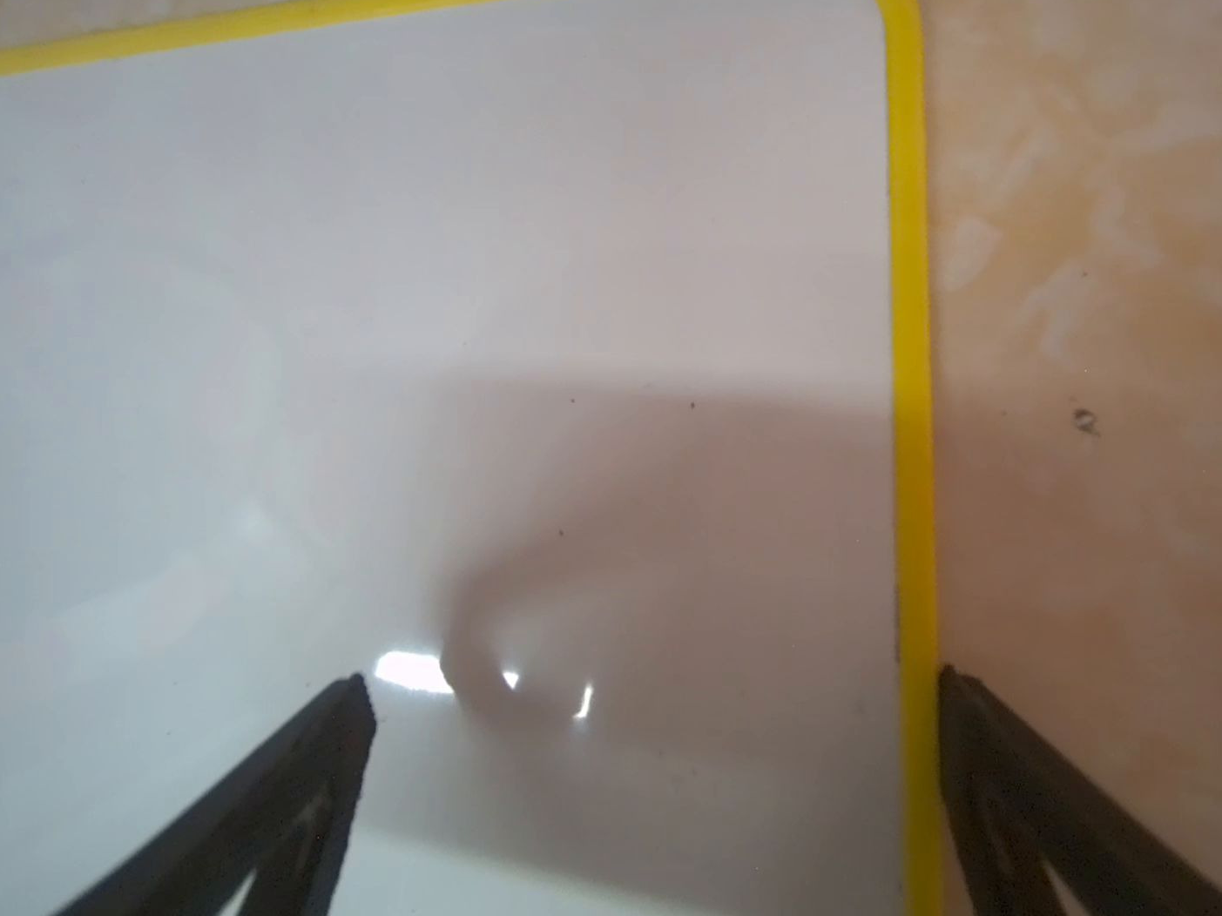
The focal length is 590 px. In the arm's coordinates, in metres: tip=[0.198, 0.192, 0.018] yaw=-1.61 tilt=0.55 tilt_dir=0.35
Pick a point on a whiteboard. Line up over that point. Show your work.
Whiteboard: at (368, 347)
Going straight down, the gripper lands at: (657, 686)
Error right in the picture ≈ -0.060 m
Error up in the picture ≈ 0.060 m
Picture right, in the arm's axes = (cos(yaw), sin(yaw)) = (cos(-1.61), sin(-1.61)) = (-0.039, -0.999)
Picture up, in the arm's axes = (-sin(yaw), cos(yaw)) = (0.999, -0.039)
Move = error right · picture right + error up · picture up = -0.060 · (-0.039, -0.999) + 0.060 · (0.999, -0.039) = (0.062, 0.058) m
New position = tip + move = (0.198, 0.192) + (0.062, 0.058) = (0.260, 0.250) m
Distance to move = √(0.062² + 0.058²) = 0.085 m
Already lined up (within 0.02 m)? 0.085 ≥ 0.02, so no
